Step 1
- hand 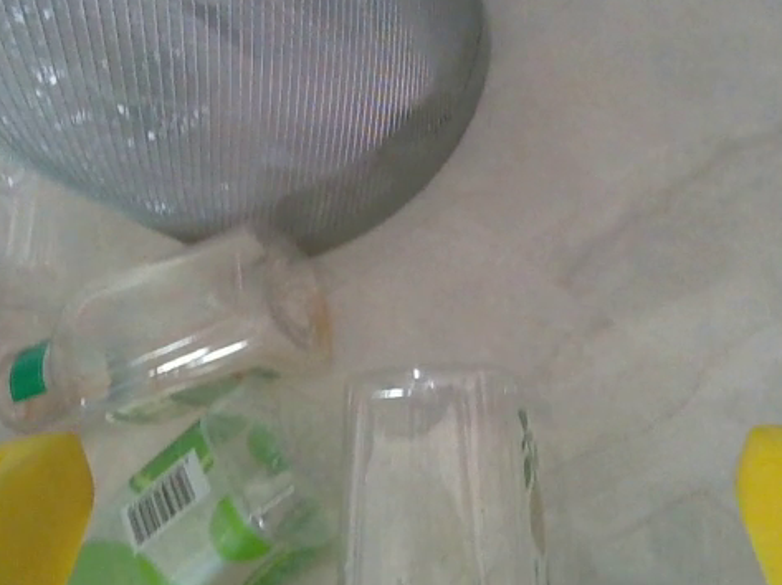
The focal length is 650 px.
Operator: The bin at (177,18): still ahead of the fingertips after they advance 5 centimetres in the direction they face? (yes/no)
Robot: Yes.
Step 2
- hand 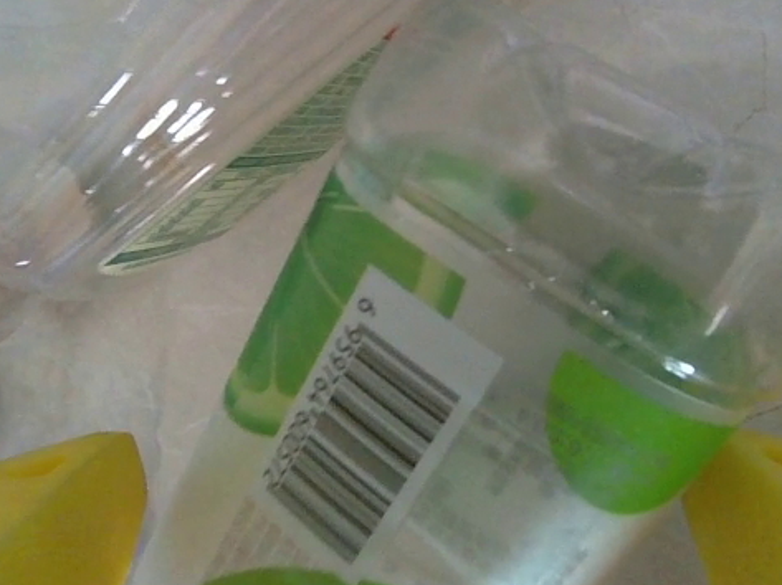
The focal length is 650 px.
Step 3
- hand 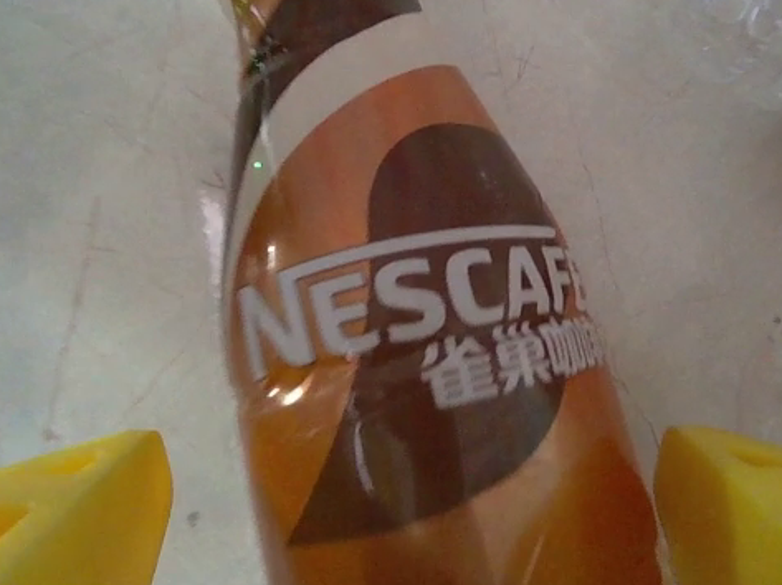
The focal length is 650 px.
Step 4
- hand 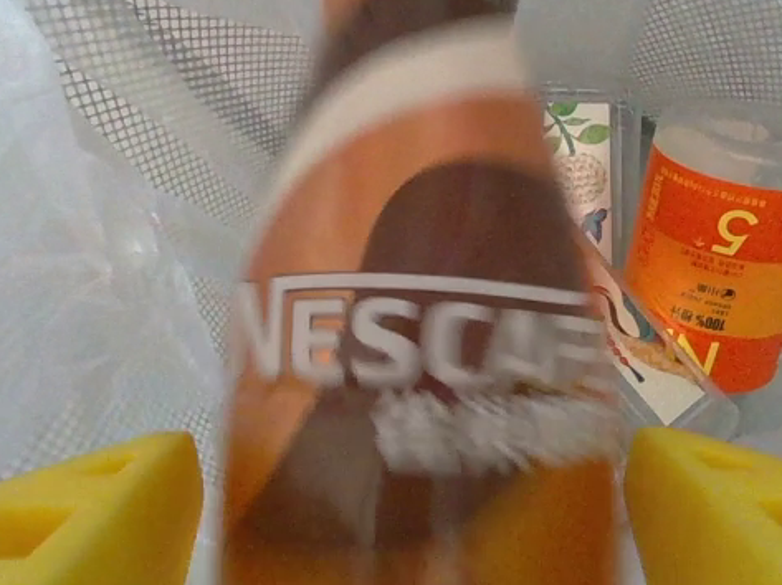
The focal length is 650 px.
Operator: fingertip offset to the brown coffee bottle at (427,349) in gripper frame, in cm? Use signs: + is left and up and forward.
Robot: (0, 3, -1)
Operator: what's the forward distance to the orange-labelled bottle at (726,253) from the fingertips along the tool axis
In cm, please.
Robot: 10
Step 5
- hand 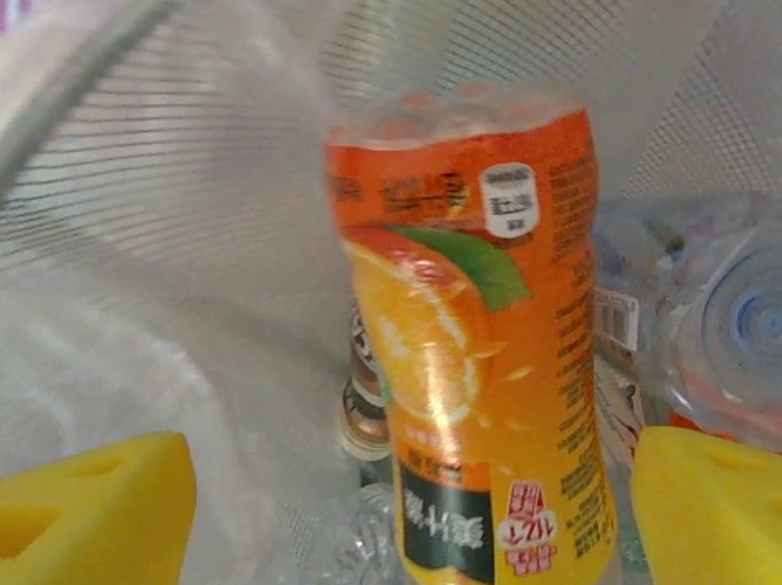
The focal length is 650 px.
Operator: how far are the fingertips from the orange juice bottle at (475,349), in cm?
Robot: 5
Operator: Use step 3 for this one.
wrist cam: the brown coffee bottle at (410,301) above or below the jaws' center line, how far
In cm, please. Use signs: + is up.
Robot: 3
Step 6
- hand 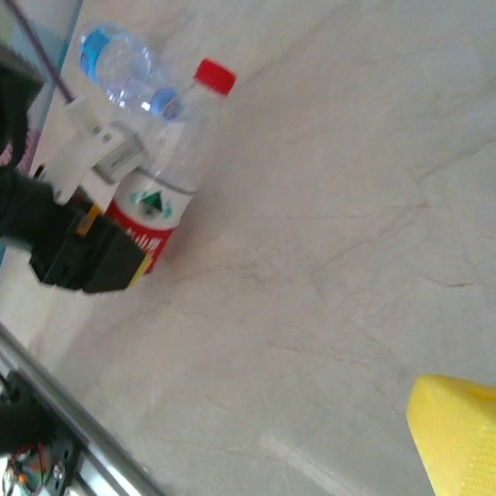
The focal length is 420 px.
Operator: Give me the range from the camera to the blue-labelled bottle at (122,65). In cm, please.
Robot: 46
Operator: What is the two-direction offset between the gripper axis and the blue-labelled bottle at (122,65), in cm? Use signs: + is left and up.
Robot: (8, 4)
